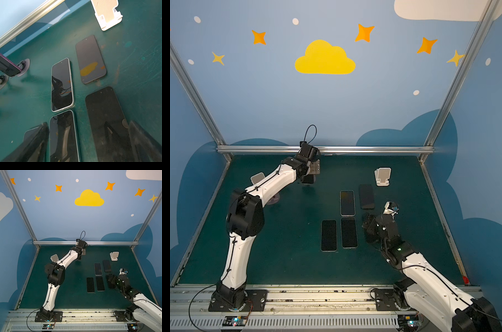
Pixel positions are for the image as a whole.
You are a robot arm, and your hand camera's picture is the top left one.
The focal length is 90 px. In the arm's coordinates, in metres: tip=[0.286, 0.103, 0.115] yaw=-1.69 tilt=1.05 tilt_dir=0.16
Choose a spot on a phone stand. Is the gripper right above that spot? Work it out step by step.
Phone stand: at (25, 65)
Where the gripper would land: (108, 127)
Gap right in the picture ≈ -0.348 m
Gap up in the picture ≈ 0.235 m
Picture right, in the arm's axes = (cos(yaw), sin(yaw)) = (cos(-1.69), sin(-1.69)) = (-0.119, -0.993)
Picture up, in the arm's axes = (-sin(yaw), cos(yaw)) = (0.993, -0.119)
Move = gap right × picture right + gap up × picture up = -0.348 × (-0.119, -0.993) + 0.235 × (0.993, -0.119) = (0.275, 0.318) m
New position = tip + move = (0.286, 0.103) + (0.275, 0.318) = (0.561, 0.421) m
Length of the move = √(0.275² + 0.318²) = 0.420 m
Lined up (within 0.02 m)? 0.420 ≥ 0.02, so no
